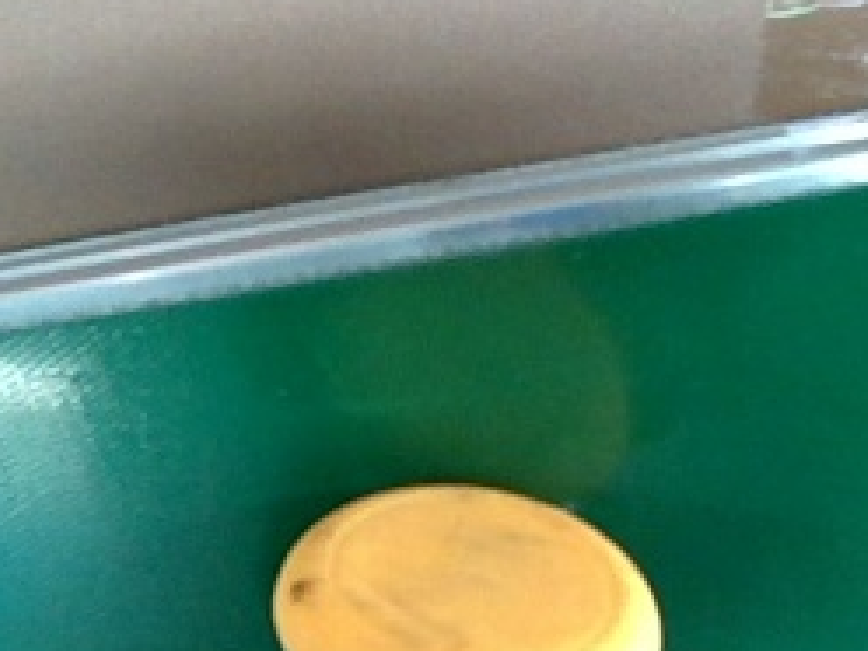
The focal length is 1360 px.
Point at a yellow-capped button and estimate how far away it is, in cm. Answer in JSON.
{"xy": [470, 621], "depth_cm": 13.4}
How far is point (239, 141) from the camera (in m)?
0.21
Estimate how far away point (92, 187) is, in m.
0.21
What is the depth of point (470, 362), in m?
0.15
